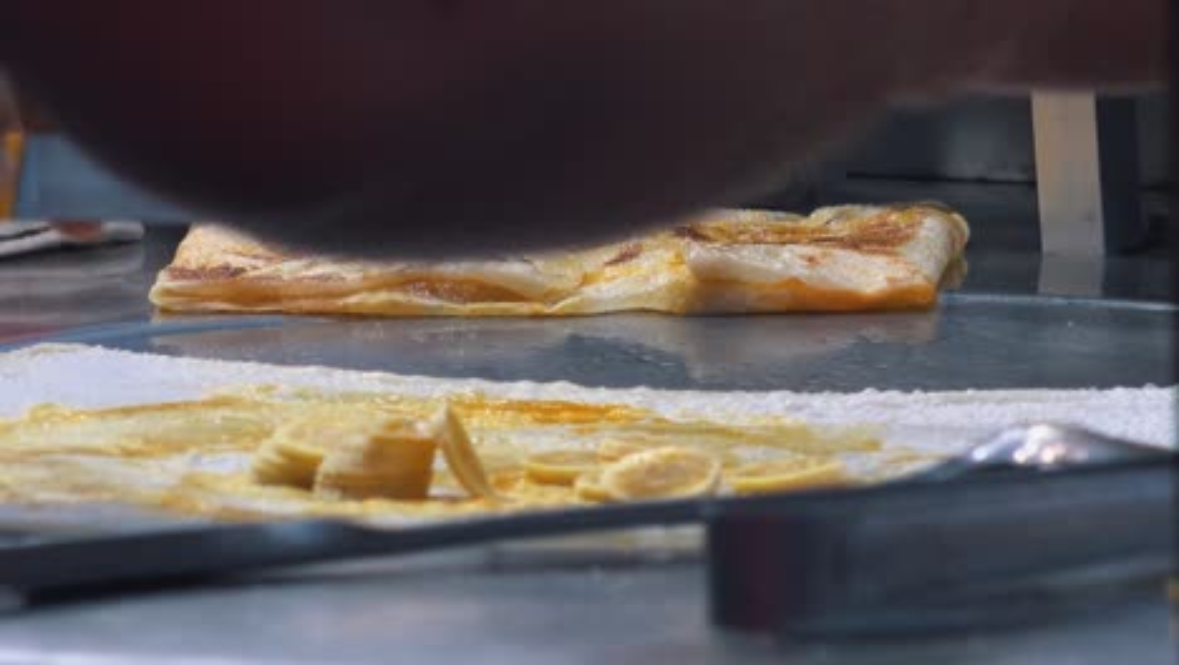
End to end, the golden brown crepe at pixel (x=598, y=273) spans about 180 mm.
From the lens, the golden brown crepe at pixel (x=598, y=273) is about 758 mm away.
